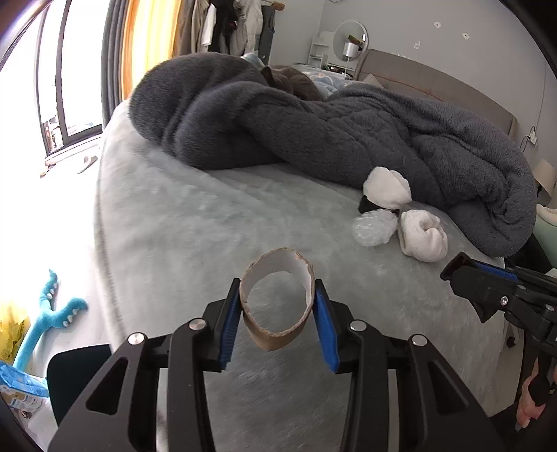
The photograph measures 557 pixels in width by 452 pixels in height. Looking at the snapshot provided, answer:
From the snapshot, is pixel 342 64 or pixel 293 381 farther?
pixel 342 64

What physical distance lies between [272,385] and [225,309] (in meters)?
0.054

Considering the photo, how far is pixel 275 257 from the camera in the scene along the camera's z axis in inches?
5.06

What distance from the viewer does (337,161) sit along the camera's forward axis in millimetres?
275

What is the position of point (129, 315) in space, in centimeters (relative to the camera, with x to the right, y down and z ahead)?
(-10.5, 6.1, 11.7)

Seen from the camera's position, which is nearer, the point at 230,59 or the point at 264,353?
the point at 264,353

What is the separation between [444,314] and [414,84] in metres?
1.913

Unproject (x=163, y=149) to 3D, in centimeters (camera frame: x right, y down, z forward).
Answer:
(-18.0, -12.8, 28.8)

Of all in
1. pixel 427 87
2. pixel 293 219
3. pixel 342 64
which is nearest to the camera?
pixel 293 219

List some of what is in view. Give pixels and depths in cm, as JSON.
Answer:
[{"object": "cardboard tube", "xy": [277, 303], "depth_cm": 13.7}, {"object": "pale bed cover", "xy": [195, 223], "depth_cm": 18.4}]

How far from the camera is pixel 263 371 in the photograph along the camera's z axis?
101mm

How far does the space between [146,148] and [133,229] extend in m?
0.206

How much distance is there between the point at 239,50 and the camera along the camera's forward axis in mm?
1370

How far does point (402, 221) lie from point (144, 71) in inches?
73.82

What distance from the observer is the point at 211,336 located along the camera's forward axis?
2.87 inches

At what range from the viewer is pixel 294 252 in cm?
12.5

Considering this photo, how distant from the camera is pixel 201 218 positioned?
0.190 metres

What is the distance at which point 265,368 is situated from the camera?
4.03 inches
